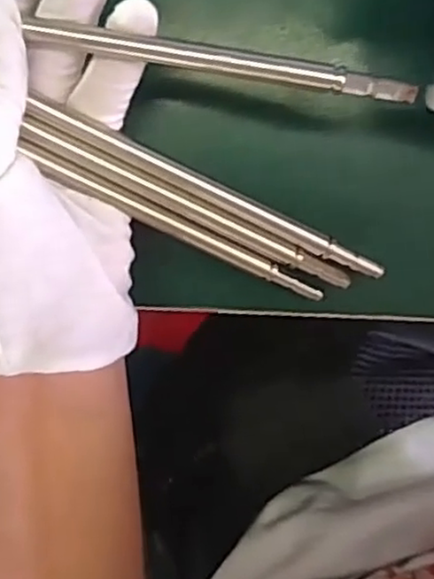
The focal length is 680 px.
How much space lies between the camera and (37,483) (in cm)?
23.6

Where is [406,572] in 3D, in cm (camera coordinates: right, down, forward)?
(6.4, 9.8, 26.8)

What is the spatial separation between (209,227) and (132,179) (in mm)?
31

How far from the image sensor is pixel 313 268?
24.2 cm

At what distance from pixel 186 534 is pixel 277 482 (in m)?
0.065

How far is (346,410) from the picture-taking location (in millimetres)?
348

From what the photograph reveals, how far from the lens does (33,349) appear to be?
0.200 m

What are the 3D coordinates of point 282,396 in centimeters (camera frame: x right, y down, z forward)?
(2.9, 5.0, 34.7)

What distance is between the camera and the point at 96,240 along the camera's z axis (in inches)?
8.36

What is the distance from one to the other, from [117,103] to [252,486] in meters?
0.205

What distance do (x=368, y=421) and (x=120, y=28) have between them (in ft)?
0.741

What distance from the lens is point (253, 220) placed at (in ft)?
0.777

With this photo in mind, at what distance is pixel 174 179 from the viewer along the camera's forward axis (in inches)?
9.04

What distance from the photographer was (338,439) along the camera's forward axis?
34.8 centimetres

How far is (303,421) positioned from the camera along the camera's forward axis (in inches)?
13.67

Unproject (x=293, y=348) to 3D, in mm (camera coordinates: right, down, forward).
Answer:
(34, 27, 346)
